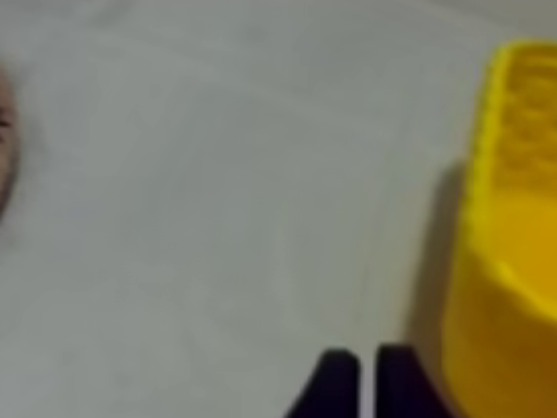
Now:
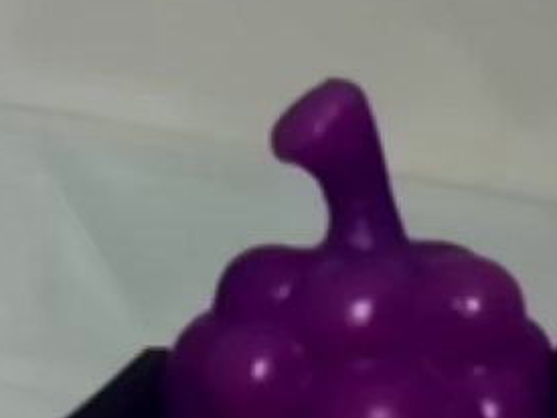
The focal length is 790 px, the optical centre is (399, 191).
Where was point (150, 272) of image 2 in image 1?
[345, 44]
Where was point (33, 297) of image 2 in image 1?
[244, 36]
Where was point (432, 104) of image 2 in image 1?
out of view
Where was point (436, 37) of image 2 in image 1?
out of view
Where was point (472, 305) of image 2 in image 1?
moved
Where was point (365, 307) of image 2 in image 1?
out of view
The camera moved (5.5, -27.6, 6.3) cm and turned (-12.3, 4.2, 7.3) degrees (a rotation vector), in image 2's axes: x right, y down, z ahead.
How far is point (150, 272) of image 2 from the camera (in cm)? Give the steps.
Same point in image 1: (345, 44)
Lens distortion: too large to triangulate
Depth by eye ~ 48.5 cm
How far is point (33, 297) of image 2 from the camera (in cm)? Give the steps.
Same point in image 1: (244, 36)
Lens distortion: too large to triangulate
Depth by eye ~ 45.1 cm
